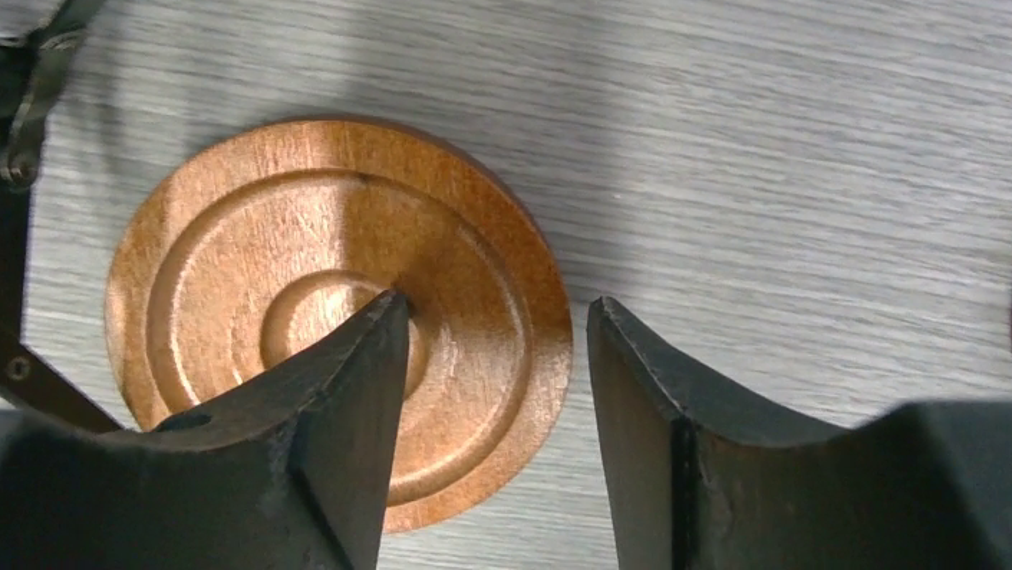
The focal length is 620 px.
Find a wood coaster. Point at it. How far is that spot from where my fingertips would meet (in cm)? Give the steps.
Where the fingertips would meet: pixel (496, 308), depth ≈ 14.9 cm
Wood coaster: pixel (325, 211), depth ≈ 14.0 cm
Ahead = object depth - fingertip depth = 14.0 - 14.9 = -0.9 cm
Right of the fingertips ≈ -3.9 cm
Down from the fingertips ≈ -2.3 cm
Total distance = √(ahead² + right² + down²) = √((-0.9)² + (-3.9)² + (-2.3)²) = 4.6 cm
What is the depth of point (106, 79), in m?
0.132
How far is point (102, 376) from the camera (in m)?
0.156
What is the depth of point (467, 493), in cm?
16.1
